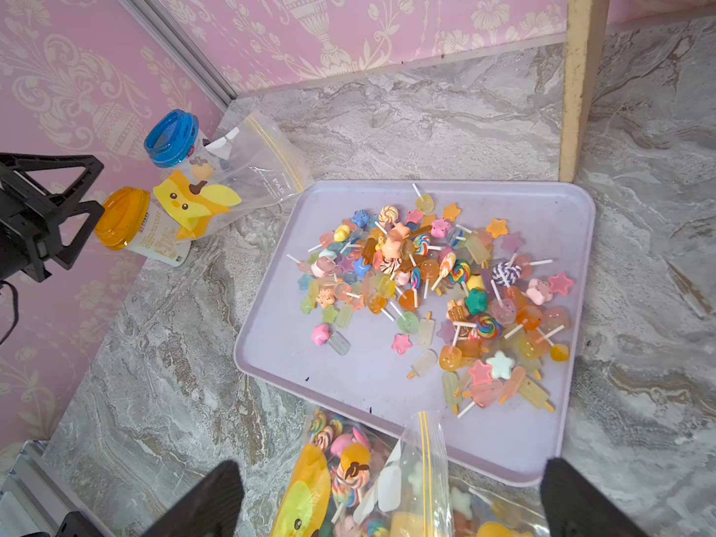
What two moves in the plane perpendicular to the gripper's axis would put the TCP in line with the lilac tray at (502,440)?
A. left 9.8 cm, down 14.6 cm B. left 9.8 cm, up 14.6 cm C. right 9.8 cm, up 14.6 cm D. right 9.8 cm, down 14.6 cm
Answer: D. right 9.8 cm, down 14.6 cm
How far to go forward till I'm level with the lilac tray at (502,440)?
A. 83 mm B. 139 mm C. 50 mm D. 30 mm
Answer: B. 139 mm
